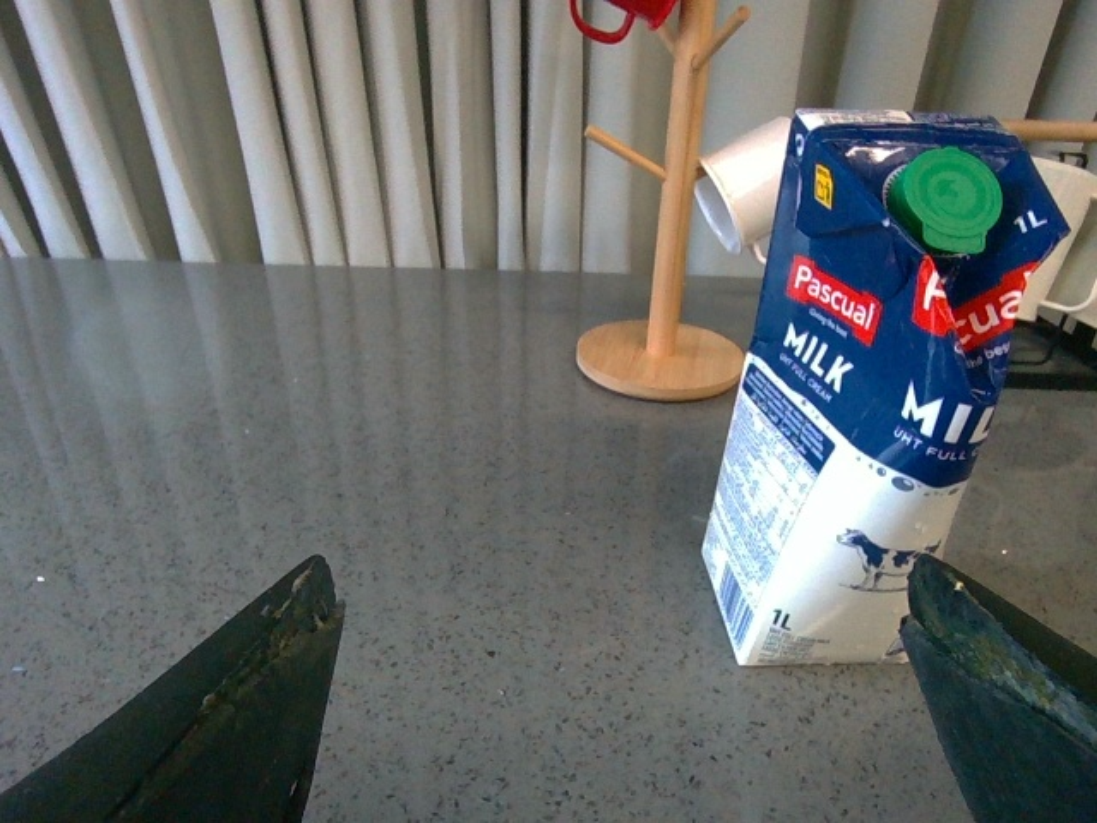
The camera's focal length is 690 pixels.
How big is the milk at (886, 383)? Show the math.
True span ≈ 20.5 cm
Edges: (828, 663), (943, 114)
Span in the image = √((943 - 828)² + (663 - 114)²) = 561 px
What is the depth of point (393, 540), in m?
0.341
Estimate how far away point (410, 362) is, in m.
0.525
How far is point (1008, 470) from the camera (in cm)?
42.0
